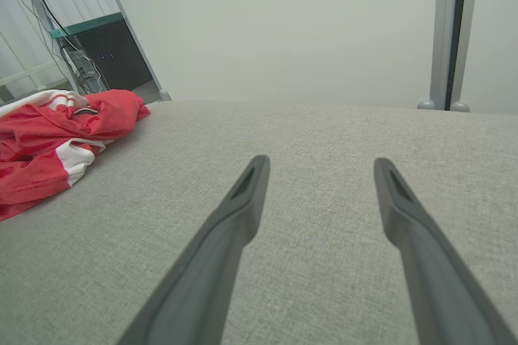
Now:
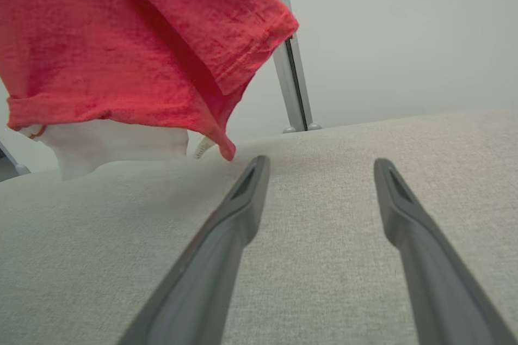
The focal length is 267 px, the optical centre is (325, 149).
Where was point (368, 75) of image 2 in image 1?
out of view
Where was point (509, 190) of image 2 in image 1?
out of view
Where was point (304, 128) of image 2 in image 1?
[445, 105]
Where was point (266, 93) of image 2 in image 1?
[412, 56]
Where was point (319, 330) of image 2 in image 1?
out of view
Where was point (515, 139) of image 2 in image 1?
out of view
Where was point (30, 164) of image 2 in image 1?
[171, 91]
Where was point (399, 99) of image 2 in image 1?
out of view
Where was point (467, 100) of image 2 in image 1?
out of view
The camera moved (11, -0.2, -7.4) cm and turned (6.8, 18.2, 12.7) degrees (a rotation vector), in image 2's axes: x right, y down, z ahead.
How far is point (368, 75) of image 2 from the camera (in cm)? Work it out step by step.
Same point in image 1: out of view, so can't triangulate
Depth by eye ≈ 65.8 cm
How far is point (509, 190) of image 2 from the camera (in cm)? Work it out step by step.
Same point in image 1: out of view, so can't triangulate
Depth by eye ≈ 24.8 cm
